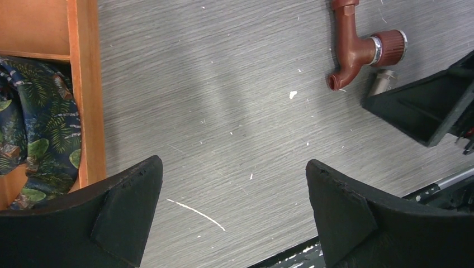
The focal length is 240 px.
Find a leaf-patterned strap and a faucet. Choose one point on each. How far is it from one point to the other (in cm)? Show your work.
Leaf-patterned strap: at (39, 128), depth ~ 16.3 cm
Faucet: at (358, 47), depth ~ 25.6 cm
Offset across the image ~ 27.9 cm
Depth offset = 25.6 - 16.3 = 9.3 cm
Distance = sqrt(offset across the image**2 + depth offset**2) = sqrt(27.9**2 + 9.3**2) = 29.4 cm
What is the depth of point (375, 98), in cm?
24.7
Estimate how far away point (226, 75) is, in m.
0.255
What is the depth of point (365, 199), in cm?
8.3
